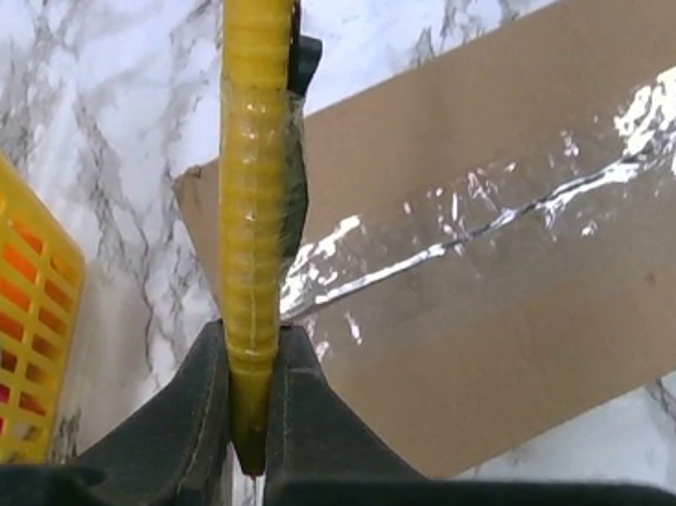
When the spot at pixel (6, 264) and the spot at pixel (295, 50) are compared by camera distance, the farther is the spot at pixel (6, 264).
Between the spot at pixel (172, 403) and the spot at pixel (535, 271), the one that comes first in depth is the spot at pixel (172, 403).
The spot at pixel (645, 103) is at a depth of 30.9 centimetres.
